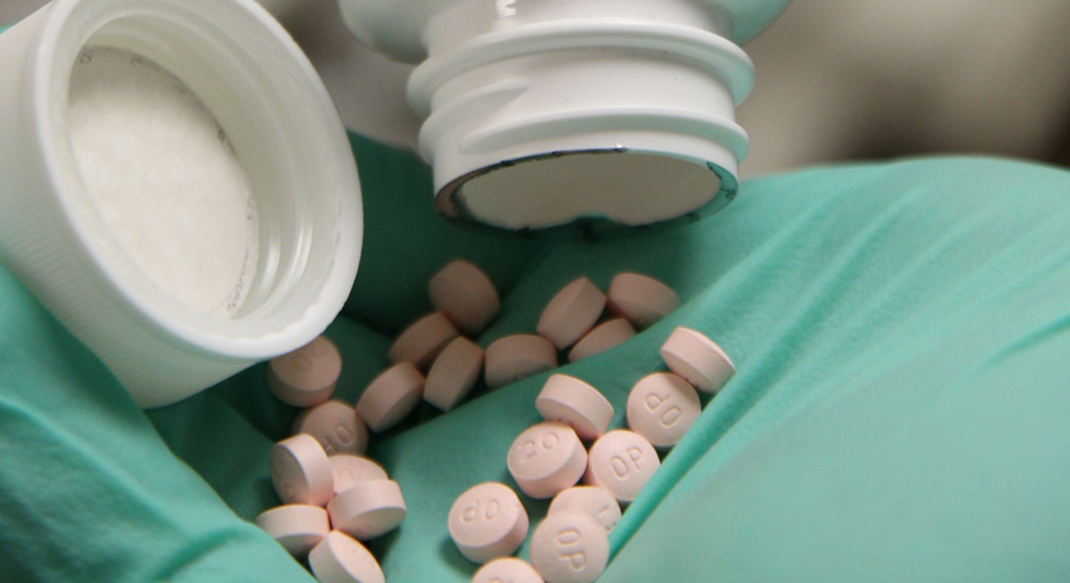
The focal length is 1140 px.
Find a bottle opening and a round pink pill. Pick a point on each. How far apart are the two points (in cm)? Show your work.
Bottle opening: pixel (580, 190), depth ≈ 11.7 cm
Round pink pill: pixel (546, 460), depth ≈ 10.2 cm
Difference across the image ≈ 2.6 cm
Depth difference = 11.7 - 10.2 = 1.5 cm
Straight-line distance = sqrt(difference across the image^2 + depth difference^2) = sqrt(2.6^2 + 1.5^2) = 3.0 cm
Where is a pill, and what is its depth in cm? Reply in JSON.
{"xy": [488, 522], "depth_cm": 9.9}
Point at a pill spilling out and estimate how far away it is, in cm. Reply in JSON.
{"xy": [574, 406], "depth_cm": 10.3}
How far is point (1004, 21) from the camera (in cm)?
13.5
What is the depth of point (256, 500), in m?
0.102
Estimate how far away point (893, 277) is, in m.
0.105
